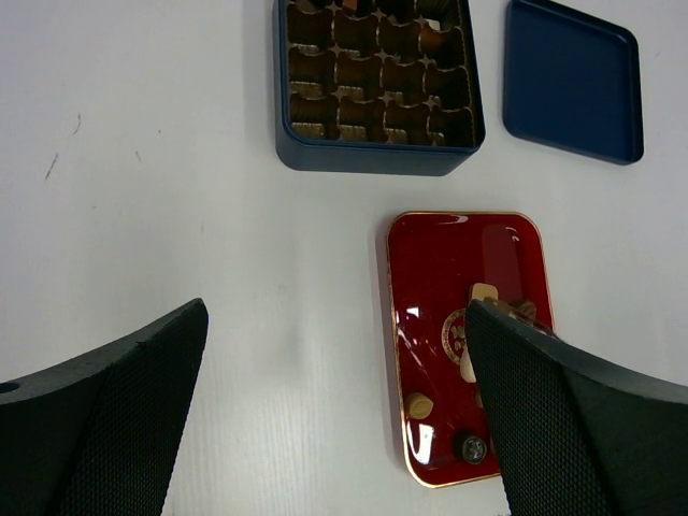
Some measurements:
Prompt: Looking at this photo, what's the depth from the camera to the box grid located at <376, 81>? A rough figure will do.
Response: About 38 cm

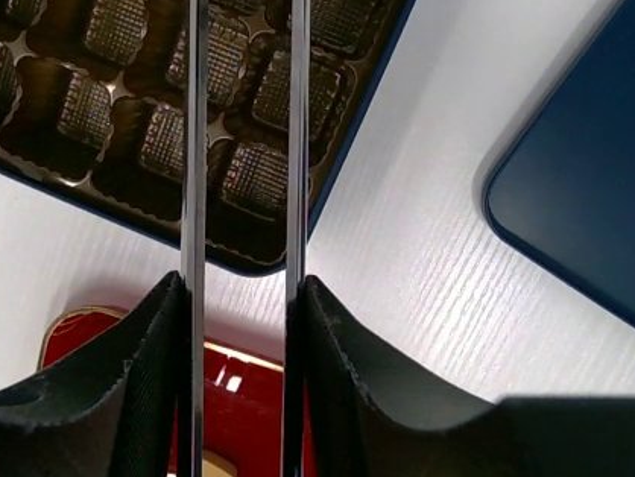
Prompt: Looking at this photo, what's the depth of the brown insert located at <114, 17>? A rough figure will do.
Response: About 25 cm

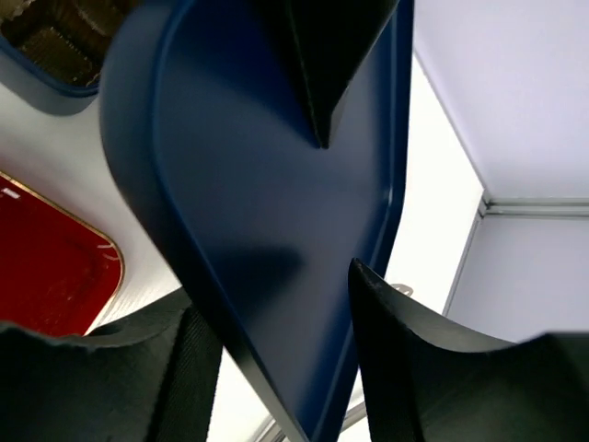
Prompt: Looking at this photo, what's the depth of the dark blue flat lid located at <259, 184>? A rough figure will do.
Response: About 9 cm

